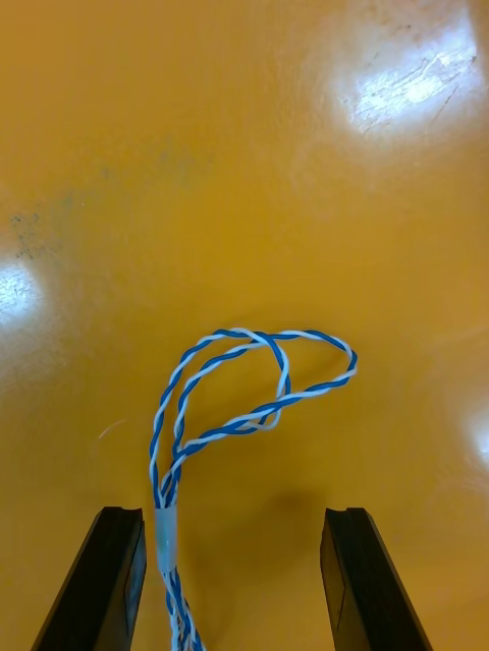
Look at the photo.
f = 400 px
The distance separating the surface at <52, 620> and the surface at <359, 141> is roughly 0.116 m.
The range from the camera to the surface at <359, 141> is 0.093 m.
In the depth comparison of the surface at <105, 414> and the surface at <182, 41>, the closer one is the surface at <182, 41>.
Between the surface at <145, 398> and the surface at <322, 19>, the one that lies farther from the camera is the surface at <145, 398>.
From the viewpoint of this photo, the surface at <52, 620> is 0.070 m away.
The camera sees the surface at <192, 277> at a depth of 0.101 m.
